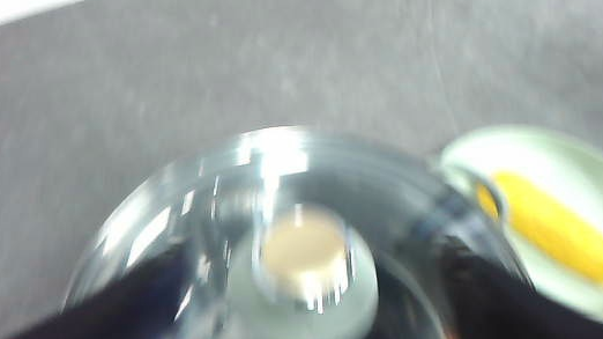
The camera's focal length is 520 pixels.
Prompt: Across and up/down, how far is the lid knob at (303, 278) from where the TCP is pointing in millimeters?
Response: 5 millimeters left, then 54 millimeters down.

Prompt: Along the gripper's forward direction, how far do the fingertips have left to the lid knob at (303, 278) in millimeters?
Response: 70 millimeters.

